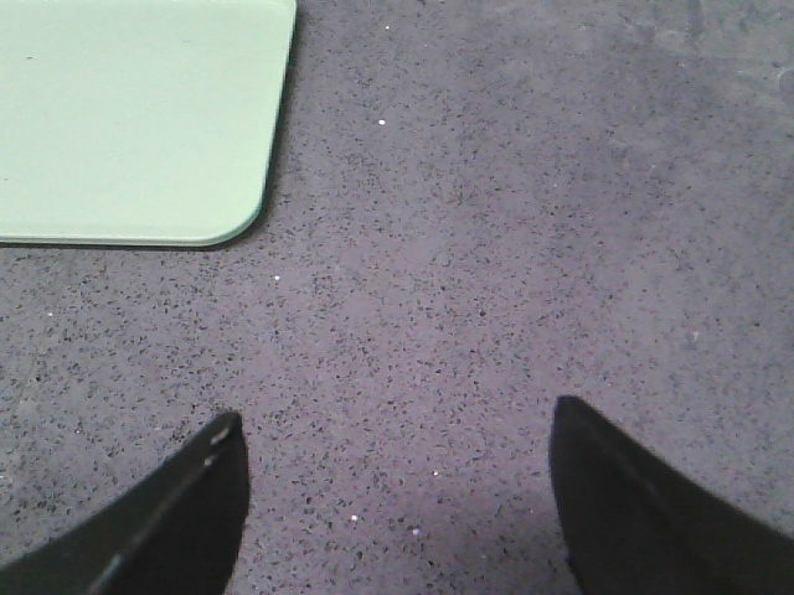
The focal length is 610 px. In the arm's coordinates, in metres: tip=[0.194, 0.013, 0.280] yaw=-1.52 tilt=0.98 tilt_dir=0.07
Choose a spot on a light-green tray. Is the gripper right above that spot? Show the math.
Light-green tray: at (139, 104)
Going straight down, the gripper lands: below the image
Offset right in the image ≈ -0.185 m
Offset up in the image ≈ 0.311 m
Image right, in the arm's axes = (cos(yaw), sin(yaw)) = (cos(-1.52), sin(-1.52)) = (0.051, -0.999)
Image up, in the arm's axes = (-sin(yaw), cos(yaw)) = (0.999, 0.051)
Move = offset right × image right + offset up × image up = -0.185 × (0.051, -0.999) + 0.311 × (0.999, 0.051) = (0.301, 0.201) m
Target = tip + move = (0.194, 0.013) + (0.301, 0.201) = (0.495, 0.214) m
Distance to move = √(0.301² + 0.201²) = 0.362 m
Lined up (within 0.02 m)? 0.362 ≥ 0.02, so no
